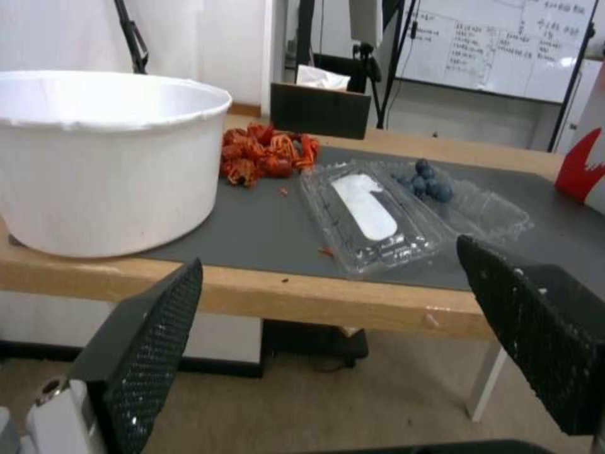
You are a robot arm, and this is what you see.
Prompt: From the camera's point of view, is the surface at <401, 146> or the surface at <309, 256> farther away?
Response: The surface at <401, 146>

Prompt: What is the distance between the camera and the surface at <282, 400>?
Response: About 111.0 cm

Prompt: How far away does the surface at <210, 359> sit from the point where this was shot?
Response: About 115.1 cm

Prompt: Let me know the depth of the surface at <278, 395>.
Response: About 112.7 cm

